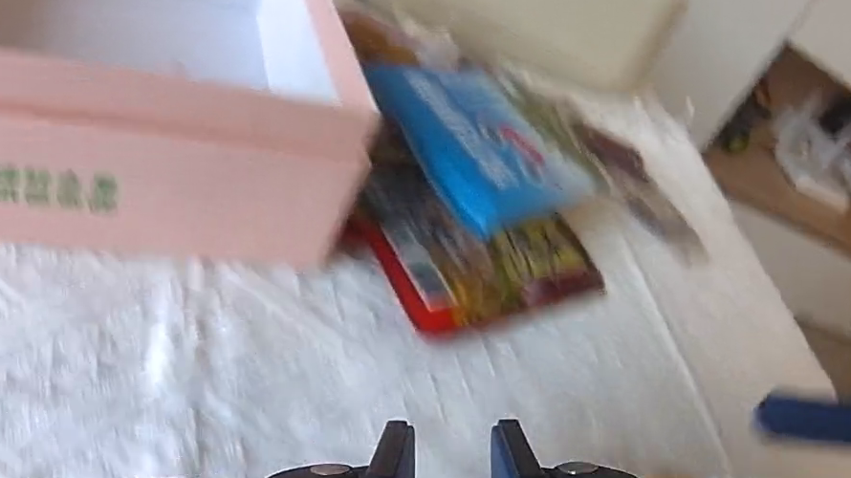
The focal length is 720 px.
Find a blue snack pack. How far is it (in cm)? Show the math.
Location: (490, 165)
Endpoints: (390, 65), (543, 215)
Apparent size = sqrt((543 - 390)**2 + (215 - 65)**2) = 214 px
Physical size ~ 8.9 cm
Distance = focal length * physical size / apparent size = 720 * 8.9 / 214 = 29.9 cm
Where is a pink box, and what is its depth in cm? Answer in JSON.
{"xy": [161, 83], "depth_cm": 17.7}
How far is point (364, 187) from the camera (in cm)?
27.2
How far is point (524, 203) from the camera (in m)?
0.281
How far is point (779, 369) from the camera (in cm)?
35.6
